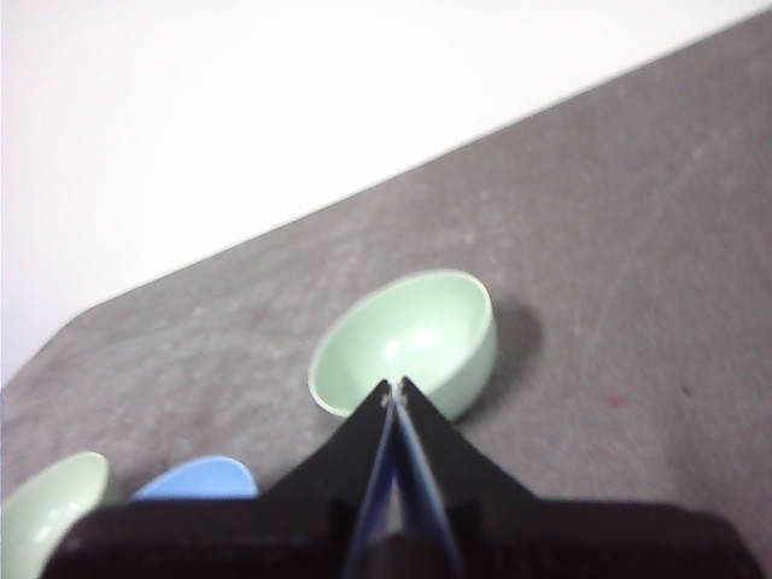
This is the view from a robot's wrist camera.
<question>Please indicate whether the robot's gripper is to the left or right of the pale green bowl at x=425, y=328 in the image.</question>
<answer>Left.</answer>
<question>The blue bowl at x=208, y=477 is where the pale green bowl at x=425, y=328 has to end up. Which way does it move, left or right?</question>
<answer>Left.</answer>
<question>Does the blue bowl at x=208, y=477 need to move down or up in the image so that it reaches the pale green bowl at x=425, y=328?</question>
<answer>Up.</answer>
